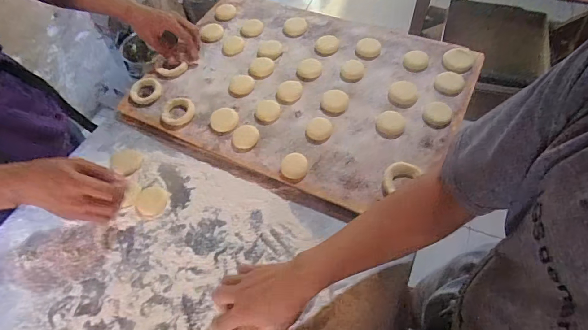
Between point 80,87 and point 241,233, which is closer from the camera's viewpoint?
point 241,233

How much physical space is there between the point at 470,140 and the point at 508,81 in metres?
1.54

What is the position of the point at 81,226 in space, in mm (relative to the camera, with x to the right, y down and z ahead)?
(-353, 103, 595)

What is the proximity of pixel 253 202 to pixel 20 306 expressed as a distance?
0.38 m

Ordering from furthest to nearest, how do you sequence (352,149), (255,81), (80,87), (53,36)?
(80,87), (53,36), (255,81), (352,149)

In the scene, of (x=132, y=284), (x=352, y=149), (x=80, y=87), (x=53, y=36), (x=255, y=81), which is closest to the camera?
(x=132, y=284)

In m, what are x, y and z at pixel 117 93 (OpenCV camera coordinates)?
(-0.944, -0.380, 1.914)

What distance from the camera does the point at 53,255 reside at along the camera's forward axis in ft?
1.88

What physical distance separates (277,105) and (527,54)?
6.461 feet

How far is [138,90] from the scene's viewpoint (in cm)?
71.7

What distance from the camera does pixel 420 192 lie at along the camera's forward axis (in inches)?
17.49

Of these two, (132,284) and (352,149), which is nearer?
(132,284)

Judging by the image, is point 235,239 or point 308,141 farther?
point 308,141

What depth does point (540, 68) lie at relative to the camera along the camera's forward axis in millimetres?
1926

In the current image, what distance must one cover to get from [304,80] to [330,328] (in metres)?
0.45

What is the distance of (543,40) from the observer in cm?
195.9

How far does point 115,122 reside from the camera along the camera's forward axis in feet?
2.36

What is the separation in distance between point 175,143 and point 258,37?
1.004 ft

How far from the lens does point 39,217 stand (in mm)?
608

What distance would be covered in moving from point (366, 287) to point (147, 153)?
45.4 cm

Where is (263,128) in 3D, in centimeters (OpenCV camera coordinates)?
(-5.6, -6.6, 65.7)

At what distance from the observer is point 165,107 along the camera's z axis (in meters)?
0.69

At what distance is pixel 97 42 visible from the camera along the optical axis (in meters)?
1.72
